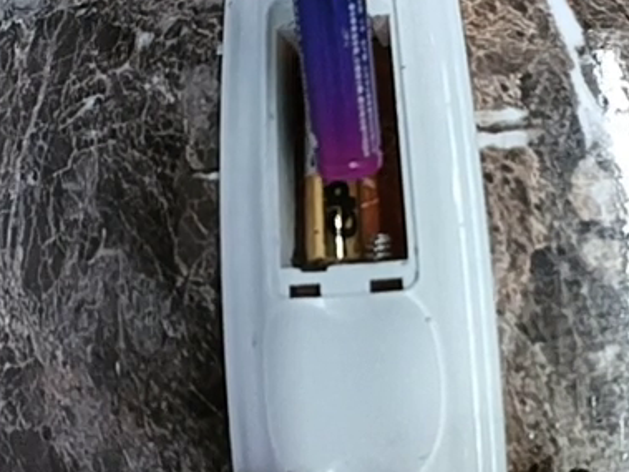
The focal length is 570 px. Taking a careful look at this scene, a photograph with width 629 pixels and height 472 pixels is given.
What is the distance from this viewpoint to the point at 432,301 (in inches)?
3.51

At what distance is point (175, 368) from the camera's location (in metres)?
0.118

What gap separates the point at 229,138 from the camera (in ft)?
0.343

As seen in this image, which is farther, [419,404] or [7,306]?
[7,306]

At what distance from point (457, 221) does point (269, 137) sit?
3.6cm

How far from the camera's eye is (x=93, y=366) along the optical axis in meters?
0.123

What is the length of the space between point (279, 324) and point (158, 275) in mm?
41

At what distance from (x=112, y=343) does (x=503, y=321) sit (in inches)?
3.33

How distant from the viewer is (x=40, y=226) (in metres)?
0.132

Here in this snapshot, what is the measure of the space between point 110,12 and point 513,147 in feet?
0.356

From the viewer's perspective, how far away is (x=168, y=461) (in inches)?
4.55

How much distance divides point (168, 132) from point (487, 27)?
7.6cm

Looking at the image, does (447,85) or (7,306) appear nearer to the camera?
(447,85)

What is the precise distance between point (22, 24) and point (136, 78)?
0.168ft

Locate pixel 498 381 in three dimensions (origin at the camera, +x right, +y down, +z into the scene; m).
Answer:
(0.030, 0.025, 0.090)

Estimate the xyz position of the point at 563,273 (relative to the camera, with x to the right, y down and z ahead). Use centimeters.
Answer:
(4.8, 0.8, 10.4)

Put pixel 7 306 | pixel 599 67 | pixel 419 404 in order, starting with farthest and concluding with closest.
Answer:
pixel 7 306
pixel 599 67
pixel 419 404

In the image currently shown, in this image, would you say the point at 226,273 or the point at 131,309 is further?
the point at 131,309

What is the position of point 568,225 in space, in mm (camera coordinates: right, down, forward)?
(50, -2, 105)

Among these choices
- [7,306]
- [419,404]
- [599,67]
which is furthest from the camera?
[7,306]

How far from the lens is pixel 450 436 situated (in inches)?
3.39

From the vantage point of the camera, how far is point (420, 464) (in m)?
0.086

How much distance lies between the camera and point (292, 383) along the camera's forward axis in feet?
0.302
